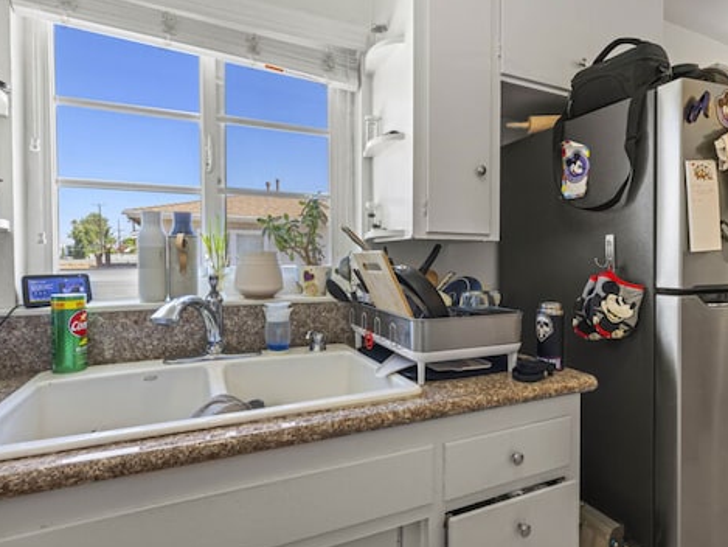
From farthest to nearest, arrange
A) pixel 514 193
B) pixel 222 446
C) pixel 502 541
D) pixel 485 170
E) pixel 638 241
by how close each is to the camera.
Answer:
pixel 514 193
pixel 485 170
pixel 638 241
pixel 502 541
pixel 222 446

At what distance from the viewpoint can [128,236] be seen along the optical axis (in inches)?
53.6

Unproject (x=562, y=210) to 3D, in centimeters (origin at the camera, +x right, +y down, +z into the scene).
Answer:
(68, -22, 133)

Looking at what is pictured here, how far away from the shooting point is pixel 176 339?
1.25 metres

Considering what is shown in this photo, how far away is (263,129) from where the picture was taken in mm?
1499

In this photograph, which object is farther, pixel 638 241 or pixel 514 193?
pixel 514 193

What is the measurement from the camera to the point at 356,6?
58.7 inches

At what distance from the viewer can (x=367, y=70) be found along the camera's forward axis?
150cm

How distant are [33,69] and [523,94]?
1.55 meters

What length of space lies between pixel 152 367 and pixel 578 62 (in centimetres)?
171

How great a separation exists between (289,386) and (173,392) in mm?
307

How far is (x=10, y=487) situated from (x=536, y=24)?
1.74 metres

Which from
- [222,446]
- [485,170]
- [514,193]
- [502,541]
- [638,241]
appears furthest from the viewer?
[514,193]

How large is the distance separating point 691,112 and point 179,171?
1.54 m

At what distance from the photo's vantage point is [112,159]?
52.7 inches

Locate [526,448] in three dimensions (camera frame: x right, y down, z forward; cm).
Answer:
(39, 42, 95)

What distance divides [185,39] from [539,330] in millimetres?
1392

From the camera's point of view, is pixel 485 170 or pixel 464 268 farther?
pixel 464 268

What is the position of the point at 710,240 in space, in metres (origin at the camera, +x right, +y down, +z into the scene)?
(0.92, -0.09, 1.01)

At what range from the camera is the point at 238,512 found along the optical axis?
721 millimetres

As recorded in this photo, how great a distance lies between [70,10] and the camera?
115cm

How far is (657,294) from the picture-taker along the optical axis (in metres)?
1.05

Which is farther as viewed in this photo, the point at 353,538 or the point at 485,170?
the point at 485,170
